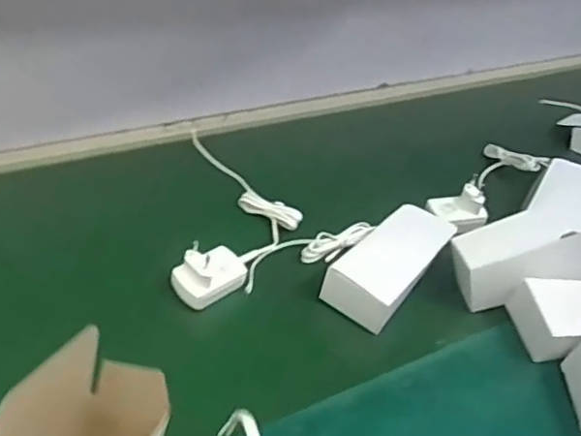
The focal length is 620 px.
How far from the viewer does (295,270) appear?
0.601m

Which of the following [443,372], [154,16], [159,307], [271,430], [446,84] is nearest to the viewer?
[271,430]

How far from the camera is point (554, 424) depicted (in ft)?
1.631

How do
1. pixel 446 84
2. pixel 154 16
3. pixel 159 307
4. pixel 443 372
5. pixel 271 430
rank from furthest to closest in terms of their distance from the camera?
pixel 446 84, pixel 154 16, pixel 159 307, pixel 443 372, pixel 271 430

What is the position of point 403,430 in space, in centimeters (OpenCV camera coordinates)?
(8.7, 16.3, 47.0)

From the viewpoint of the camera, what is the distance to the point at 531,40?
1.059 metres

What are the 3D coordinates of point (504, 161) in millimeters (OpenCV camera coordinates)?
(273, -72, 776)

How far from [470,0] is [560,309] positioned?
0.630m

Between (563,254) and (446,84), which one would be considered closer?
(563,254)

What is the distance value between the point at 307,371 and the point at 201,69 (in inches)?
19.58

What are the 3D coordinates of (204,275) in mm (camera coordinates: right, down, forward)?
(-73, 49, 531)

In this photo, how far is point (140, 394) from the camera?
1.049 ft

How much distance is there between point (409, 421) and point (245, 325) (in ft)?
0.568

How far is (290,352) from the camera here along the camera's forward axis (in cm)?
55.2

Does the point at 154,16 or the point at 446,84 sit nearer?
the point at 154,16

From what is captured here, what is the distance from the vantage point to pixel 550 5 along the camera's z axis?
1.056 m

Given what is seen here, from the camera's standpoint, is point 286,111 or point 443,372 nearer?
point 443,372

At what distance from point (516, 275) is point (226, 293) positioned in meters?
0.265

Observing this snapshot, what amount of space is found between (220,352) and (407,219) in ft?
0.731

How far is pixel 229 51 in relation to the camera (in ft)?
2.883

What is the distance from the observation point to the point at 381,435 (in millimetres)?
466

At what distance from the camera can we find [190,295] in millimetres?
543

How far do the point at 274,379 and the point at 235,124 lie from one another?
36.9 centimetres
